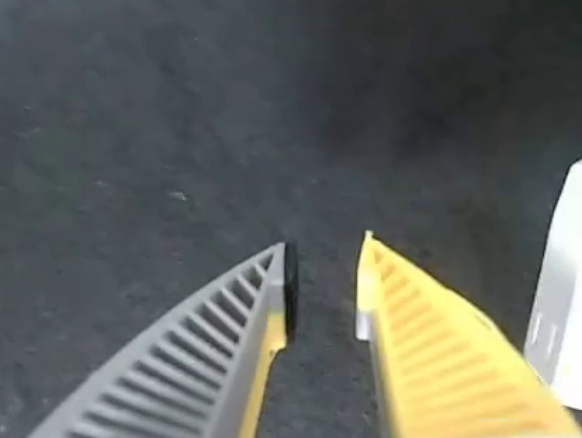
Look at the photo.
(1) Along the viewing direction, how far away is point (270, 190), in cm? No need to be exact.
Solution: 15cm
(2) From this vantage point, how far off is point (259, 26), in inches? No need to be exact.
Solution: 6in
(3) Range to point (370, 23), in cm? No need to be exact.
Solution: 14cm
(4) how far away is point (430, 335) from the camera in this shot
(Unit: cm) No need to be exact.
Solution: 10cm
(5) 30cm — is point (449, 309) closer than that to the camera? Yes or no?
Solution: yes
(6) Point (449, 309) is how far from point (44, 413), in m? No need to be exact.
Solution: 0.13m
